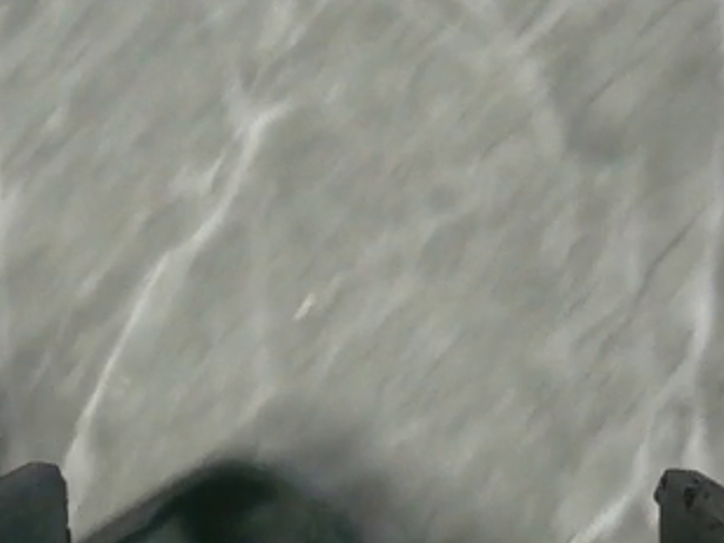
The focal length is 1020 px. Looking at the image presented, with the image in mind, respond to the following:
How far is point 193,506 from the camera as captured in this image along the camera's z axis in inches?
12.27

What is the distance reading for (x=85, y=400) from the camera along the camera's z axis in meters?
0.377

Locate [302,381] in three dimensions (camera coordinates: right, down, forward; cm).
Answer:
(-2.0, 3.7, 34.2)

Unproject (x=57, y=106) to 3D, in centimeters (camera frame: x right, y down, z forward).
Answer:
(-12.5, -6.7, 43.1)

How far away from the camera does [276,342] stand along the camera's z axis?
351mm

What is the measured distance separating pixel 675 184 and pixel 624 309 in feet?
0.137

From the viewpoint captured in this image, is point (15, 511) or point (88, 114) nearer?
point (15, 511)

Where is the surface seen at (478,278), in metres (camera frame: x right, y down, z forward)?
(0.037, 0.003, 0.327)

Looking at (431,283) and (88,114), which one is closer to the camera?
(431,283)

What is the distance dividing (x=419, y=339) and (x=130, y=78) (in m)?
0.172

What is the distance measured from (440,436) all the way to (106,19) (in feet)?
0.767

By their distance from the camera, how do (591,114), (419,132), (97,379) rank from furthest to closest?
(97,379) > (419,132) > (591,114)

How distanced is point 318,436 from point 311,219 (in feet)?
0.253

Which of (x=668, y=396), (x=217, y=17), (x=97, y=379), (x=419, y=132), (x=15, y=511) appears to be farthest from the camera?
(x=217, y=17)

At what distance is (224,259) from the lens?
1.218ft

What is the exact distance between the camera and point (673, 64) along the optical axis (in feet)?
1.061

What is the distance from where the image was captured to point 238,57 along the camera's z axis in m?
0.398

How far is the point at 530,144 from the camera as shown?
33.5cm

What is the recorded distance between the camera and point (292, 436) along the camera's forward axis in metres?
0.337

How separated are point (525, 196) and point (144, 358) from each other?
14.9 centimetres

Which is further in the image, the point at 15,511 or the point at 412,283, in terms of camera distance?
the point at 412,283

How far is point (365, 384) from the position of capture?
0.332m

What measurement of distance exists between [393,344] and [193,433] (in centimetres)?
7.9
